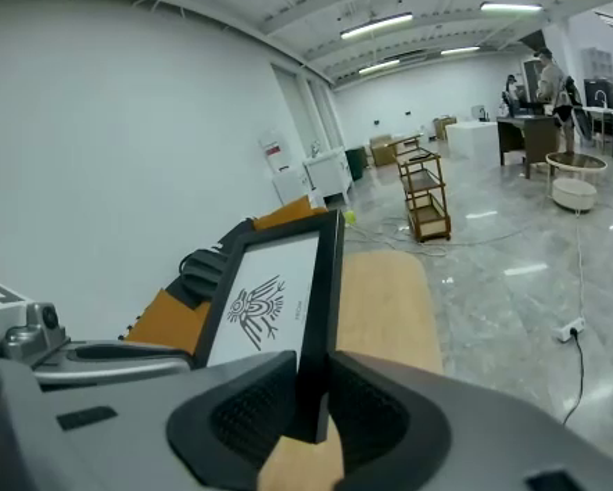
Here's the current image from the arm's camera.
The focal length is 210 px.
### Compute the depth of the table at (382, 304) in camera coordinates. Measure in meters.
about 0.687 m

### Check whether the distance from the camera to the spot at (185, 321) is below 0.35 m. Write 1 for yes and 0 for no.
0

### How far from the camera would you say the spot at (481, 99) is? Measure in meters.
about 3.750 m

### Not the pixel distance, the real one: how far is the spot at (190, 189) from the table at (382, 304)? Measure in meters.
about 1.345 m

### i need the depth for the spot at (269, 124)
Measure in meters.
about 2.388 m

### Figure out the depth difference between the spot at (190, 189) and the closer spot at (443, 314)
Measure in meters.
about 0.299 m

